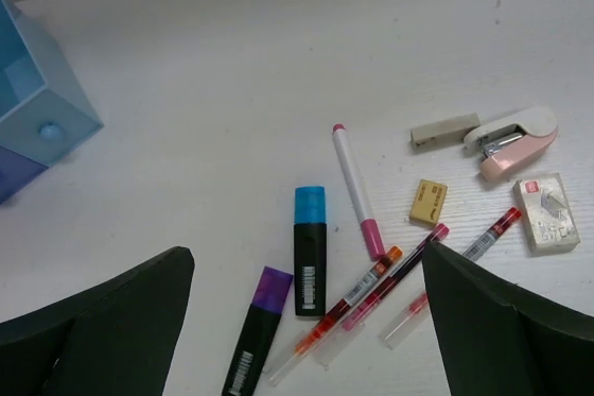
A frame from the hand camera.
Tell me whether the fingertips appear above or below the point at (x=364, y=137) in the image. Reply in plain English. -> In the image, the fingertips are below the point at (x=364, y=137).
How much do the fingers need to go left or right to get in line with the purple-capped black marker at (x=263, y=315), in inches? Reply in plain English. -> With respect to the gripper tips, the lateral displacement of the purple-capped black marker at (x=263, y=315) is 1.5 in to the left.
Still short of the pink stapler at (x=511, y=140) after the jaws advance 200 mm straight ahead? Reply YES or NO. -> NO
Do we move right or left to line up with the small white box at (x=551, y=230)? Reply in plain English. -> In this image, the small white box at (x=551, y=230) sits on the gripper's right.
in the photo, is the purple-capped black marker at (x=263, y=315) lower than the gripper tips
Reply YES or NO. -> YES.
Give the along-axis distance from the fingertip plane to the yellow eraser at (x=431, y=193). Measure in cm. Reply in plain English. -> Along the tool axis, the yellow eraser at (x=431, y=193) sits beyond the tool tip by 13.3 cm.
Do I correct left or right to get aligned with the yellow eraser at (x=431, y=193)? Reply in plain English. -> Relative to the gripper, the yellow eraser at (x=431, y=193) is on the right.
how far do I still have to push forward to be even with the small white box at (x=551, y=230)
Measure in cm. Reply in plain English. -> Depth-wise, along the approach, the small white box at (x=551, y=230) lies in front of the fingers by 9.3 cm.
